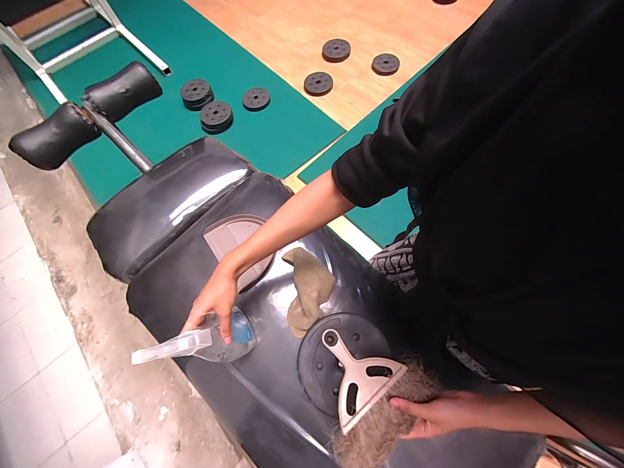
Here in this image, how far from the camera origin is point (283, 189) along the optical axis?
2.245 feet

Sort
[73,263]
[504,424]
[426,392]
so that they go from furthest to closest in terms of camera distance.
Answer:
[73,263] > [426,392] > [504,424]

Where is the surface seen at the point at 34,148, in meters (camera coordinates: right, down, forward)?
(-0.894, -0.276, 0.858)

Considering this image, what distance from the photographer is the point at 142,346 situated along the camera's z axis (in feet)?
3.610

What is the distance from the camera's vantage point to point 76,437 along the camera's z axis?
3.927ft

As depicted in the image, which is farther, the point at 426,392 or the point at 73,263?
the point at 73,263

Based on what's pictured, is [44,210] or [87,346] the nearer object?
[87,346]

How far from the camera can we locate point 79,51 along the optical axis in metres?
1.850

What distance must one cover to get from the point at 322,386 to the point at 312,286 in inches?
6.78

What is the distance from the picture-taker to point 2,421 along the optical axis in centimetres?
126.8

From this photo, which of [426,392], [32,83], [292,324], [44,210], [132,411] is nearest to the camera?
[426,392]

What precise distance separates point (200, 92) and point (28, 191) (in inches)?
42.62

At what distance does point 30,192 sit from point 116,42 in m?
1.230

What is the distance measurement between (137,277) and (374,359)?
0.557m

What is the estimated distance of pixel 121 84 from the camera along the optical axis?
92.5 cm

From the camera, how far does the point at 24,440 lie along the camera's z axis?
3.983 feet

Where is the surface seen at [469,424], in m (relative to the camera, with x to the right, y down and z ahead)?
(0.204, 0.247, 0.345)

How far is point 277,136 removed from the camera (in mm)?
1623

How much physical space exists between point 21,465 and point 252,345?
155.6 centimetres

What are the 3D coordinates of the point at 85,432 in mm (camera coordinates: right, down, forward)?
(-1032, 906, 1211)

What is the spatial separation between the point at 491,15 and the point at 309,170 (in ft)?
4.201

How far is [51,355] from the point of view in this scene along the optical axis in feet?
4.465

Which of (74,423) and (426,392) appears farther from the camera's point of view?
(74,423)
